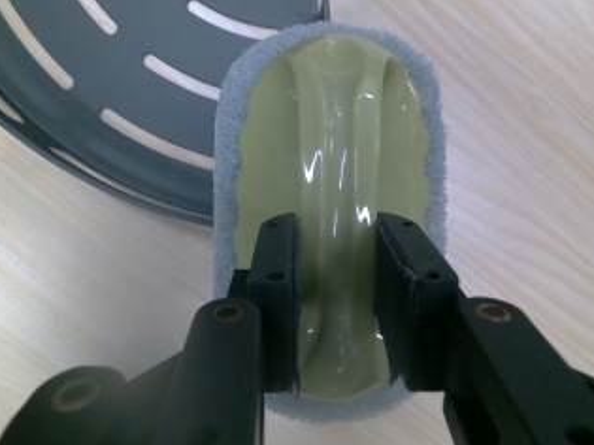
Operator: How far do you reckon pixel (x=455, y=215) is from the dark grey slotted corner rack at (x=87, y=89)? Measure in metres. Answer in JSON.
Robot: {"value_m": 0.234}
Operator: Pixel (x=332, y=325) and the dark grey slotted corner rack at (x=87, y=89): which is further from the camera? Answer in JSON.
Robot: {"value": "dark grey slotted corner rack at (x=87, y=89)"}
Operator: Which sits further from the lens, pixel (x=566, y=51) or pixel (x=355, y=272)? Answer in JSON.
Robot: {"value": "pixel (x=566, y=51)"}
